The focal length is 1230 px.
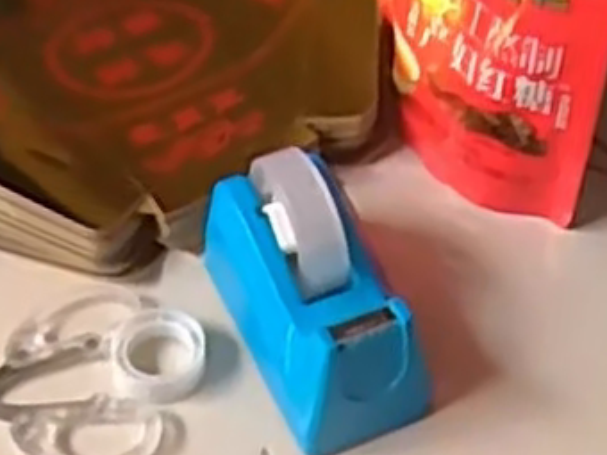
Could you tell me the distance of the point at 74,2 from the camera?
0.625 metres

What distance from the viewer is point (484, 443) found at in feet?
1.558

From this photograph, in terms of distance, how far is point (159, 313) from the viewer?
498mm

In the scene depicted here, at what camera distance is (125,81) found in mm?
584

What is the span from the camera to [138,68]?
0.587 meters

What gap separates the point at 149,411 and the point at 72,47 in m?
0.212

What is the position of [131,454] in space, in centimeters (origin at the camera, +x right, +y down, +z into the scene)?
(-6.4, 8.4, 46.4)

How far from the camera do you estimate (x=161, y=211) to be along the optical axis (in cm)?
52.9

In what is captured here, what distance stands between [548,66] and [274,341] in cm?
15.1

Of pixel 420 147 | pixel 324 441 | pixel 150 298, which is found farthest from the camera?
pixel 420 147

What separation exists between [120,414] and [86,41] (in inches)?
8.36

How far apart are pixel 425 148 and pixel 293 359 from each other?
154mm

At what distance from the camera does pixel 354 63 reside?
588 mm

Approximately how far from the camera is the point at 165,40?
23.73 inches

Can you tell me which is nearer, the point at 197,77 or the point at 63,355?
the point at 63,355

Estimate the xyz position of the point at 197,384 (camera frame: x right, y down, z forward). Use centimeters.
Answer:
(-4.1, 6.1, 48.7)

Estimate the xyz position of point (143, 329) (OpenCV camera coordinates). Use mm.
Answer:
(-63, 40, 497)

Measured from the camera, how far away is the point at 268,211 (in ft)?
1.547

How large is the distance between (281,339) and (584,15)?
0.542ft

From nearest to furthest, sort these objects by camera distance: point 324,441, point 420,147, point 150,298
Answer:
point 324,441 < point 150,298 < point 420,147

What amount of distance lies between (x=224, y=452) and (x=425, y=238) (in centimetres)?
13.9

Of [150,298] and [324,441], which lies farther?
[150,298]

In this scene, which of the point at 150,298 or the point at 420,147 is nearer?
the point at 150,298
